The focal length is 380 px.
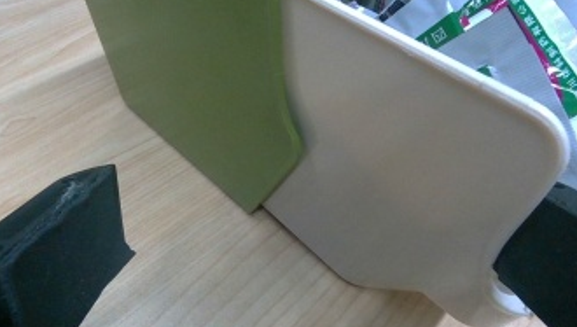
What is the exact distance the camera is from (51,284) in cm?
6.3

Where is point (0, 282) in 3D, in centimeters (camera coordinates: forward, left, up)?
(5.3, 4.3, -1.8)

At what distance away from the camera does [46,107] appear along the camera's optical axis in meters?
0.23

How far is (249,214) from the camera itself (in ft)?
0.60

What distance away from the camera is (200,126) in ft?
0.54

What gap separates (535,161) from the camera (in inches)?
2.68

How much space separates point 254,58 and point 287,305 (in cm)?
10.0

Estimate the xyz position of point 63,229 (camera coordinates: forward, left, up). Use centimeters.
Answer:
(6.6, 4.1, -1.2)

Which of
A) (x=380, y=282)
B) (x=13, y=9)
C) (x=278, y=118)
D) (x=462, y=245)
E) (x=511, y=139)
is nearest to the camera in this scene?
(x=511, y=139)

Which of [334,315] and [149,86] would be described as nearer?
[334,315]

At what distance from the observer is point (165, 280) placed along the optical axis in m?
0.16

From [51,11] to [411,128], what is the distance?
34.5 centimetres

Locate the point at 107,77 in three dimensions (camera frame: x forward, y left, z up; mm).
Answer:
(252, 124, 58)

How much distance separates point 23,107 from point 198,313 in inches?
7.15

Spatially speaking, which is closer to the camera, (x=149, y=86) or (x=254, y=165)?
(x=254, y=165)

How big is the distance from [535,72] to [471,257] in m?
0.07

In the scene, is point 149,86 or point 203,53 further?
point 149,86

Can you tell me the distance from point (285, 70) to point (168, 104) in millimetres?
90

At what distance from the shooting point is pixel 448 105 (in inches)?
2.89

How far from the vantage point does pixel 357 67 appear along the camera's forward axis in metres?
0.08

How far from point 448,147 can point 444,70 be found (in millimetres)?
16

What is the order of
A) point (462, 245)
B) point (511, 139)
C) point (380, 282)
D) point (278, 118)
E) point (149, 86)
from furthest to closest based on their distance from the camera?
1. point (149, 86)
2. point (380, 282)
3. point (278, 118)
4. point (462, 245)
5. point (511, 139)

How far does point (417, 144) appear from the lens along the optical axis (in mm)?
84
